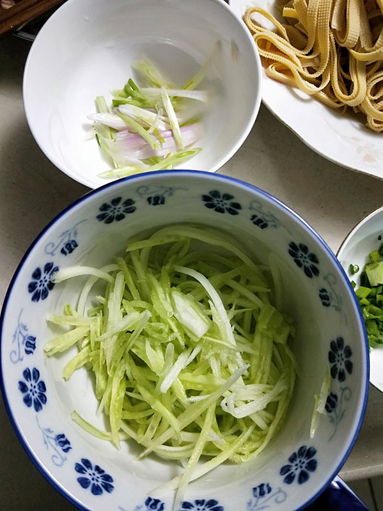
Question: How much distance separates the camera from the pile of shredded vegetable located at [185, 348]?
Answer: about 0.330 m

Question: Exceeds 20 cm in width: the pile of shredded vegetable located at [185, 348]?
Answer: no

